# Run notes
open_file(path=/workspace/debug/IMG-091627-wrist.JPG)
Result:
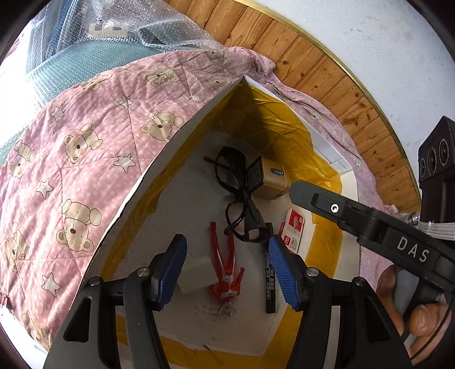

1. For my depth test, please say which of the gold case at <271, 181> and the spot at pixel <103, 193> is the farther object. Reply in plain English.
The gold case at <271, 181> lies farther out.
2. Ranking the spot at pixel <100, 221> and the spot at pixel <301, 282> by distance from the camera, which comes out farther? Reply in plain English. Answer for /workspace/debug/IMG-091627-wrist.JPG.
That's the spot at pixel <100, 221>.
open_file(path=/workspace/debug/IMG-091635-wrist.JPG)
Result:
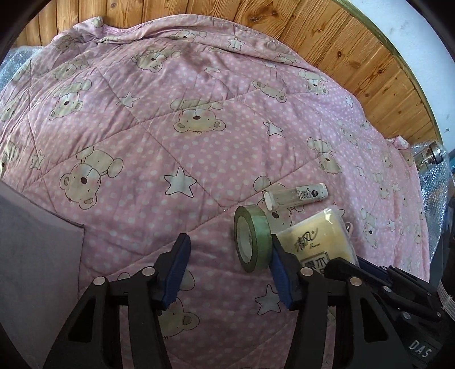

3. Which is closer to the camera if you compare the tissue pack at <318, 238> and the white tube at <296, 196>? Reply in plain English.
Going with the tissue pack.
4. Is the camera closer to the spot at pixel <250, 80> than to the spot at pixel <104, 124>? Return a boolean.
False
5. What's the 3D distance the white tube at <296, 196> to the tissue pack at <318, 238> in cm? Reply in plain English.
Approximately 6.6 centimetres.
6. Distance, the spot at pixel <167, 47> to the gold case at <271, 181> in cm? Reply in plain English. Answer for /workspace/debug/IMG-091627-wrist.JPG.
46.8 centimetres
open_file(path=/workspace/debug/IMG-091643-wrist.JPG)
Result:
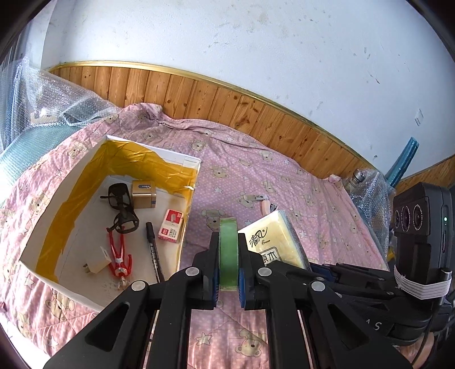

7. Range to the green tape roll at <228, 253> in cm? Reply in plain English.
Roughly 9.2 centimetres from the viewpoint.
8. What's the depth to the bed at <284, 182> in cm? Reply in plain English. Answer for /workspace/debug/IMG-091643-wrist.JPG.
65.0 centimetres from the camera.
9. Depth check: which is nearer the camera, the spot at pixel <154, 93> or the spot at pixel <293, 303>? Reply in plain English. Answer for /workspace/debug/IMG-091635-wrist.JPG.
The spot at pixel <293, 303> is closer to the camera.
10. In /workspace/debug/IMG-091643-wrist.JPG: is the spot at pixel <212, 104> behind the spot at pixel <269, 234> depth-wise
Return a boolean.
True
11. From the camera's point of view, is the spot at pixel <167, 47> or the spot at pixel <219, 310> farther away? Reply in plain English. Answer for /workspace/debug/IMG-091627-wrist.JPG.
I think the spot at pixel <167, 47>.
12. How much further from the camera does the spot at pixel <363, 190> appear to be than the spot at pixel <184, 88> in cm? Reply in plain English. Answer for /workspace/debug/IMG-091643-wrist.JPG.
Around 22.7 centimetres deeper.
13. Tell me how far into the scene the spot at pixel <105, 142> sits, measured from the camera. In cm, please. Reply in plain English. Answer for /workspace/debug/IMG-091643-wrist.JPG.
Estimated at 29.6 centimetres.
